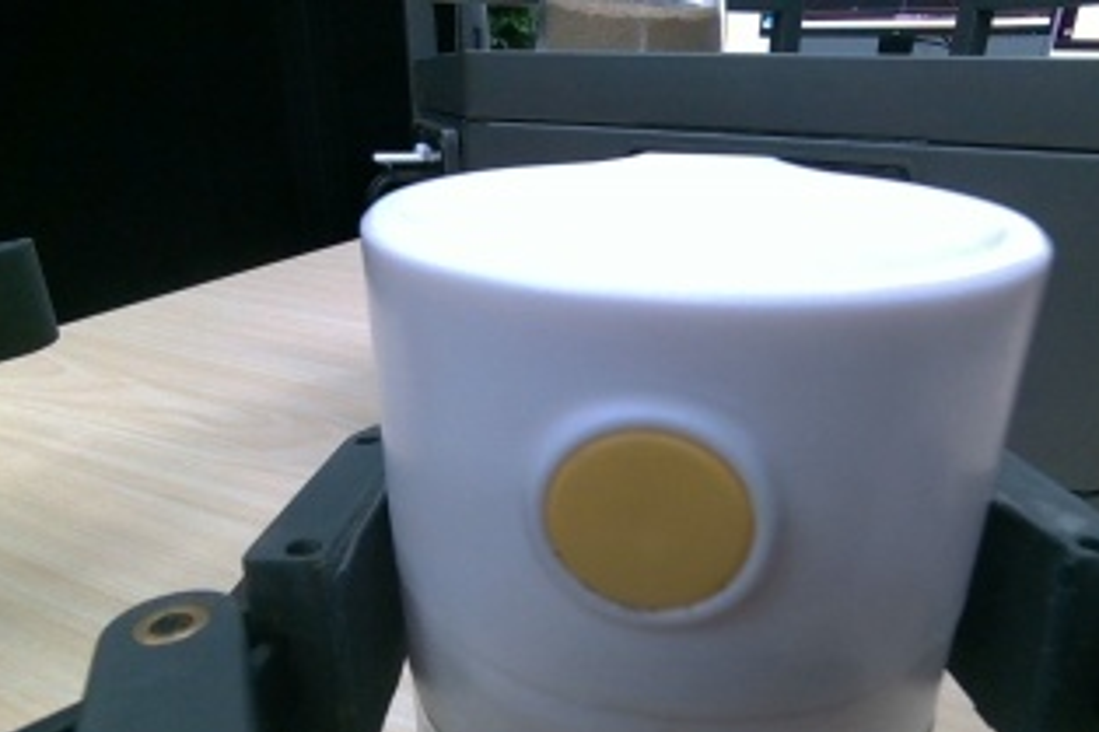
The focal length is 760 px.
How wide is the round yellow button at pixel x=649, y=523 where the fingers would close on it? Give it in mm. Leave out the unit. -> 15
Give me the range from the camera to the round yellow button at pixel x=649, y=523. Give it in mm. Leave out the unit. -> 56
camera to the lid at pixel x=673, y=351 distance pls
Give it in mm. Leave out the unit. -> 51
